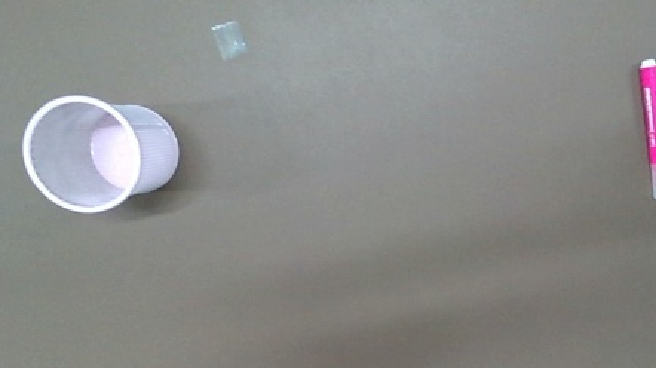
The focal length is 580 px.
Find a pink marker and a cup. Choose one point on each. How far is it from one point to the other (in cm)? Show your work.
Pink marker: pixel (652, 94), depth ≈ 52.5 cm
Cup: pixel (94, 153), depth ≈ 51.4 cm
Difference across the image ≈ 50.9 cm
Depth difference = 52.5 − 51.4 = 1.1 cm
Distance = √(difference across the image² + depth difference²) = √(50.9² + 1.1²) = 50.9 cm
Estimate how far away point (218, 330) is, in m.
0.572
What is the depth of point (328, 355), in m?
0.581
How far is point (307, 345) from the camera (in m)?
0.578
